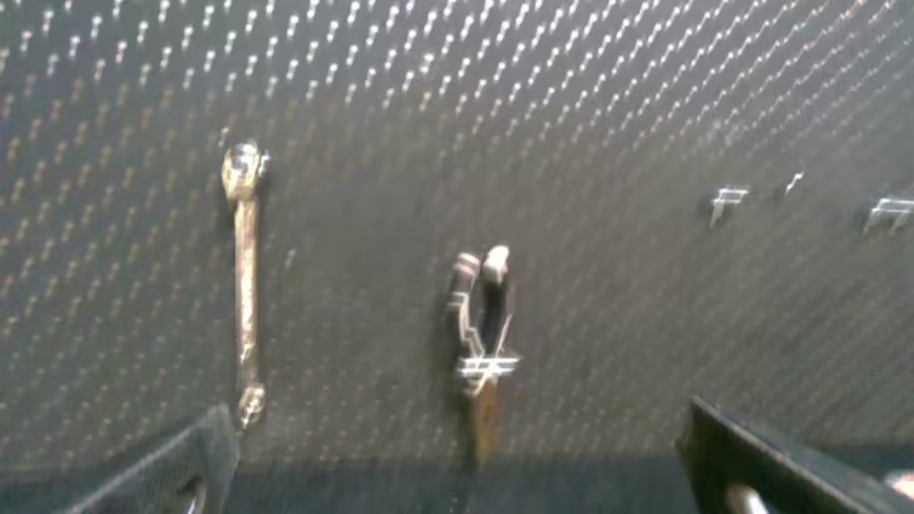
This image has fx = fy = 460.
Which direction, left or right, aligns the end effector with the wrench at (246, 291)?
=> left
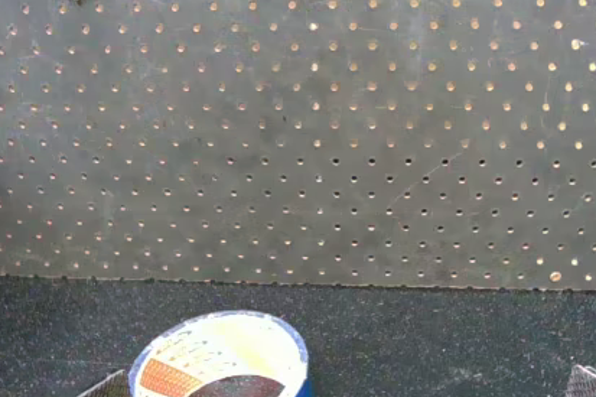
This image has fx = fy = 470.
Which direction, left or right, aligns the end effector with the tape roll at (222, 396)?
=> left
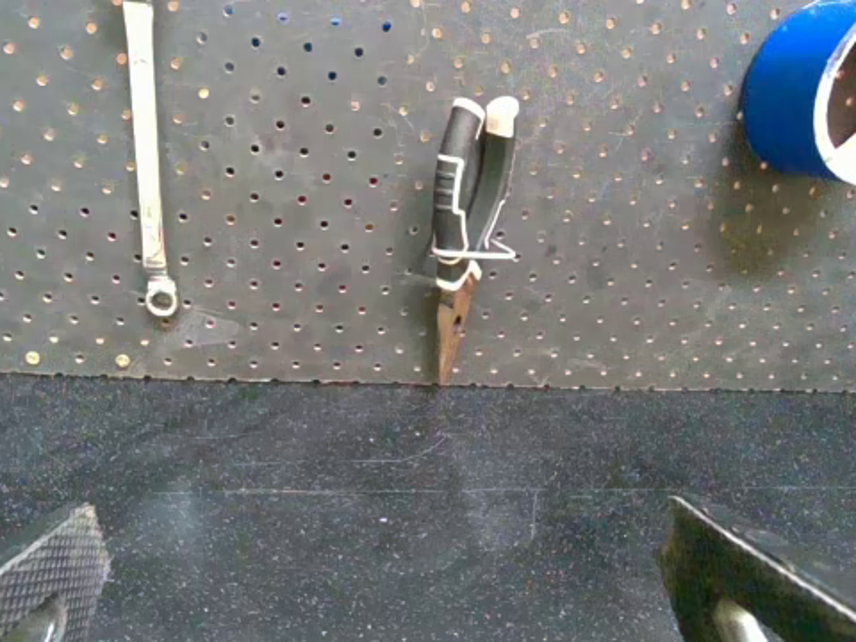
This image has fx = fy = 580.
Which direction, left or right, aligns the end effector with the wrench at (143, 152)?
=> left
